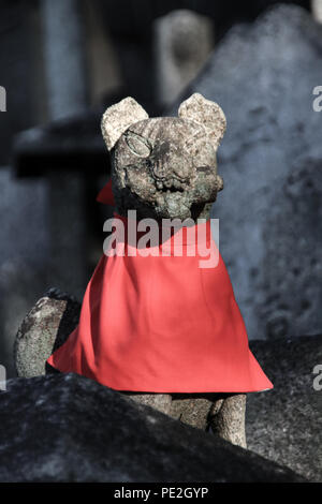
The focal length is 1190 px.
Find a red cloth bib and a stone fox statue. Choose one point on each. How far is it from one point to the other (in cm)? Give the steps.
Red cloth bib: pixel (162, 325), depth ≈ 155.4 cm
Stone fox statue: pixel (166, 293), depth ≈ 156.3 cm
Offset across the image ≈ 4.2 cm
Depth offset = 156.3 - 155.4 = 0.9 cm
Distance = √(offset across the image² + depth offset²) = √(4.2² + 0.9²) = 4.3 cm
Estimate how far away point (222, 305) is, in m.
1.594
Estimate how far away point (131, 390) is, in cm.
154.4
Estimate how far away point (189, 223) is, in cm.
158.3
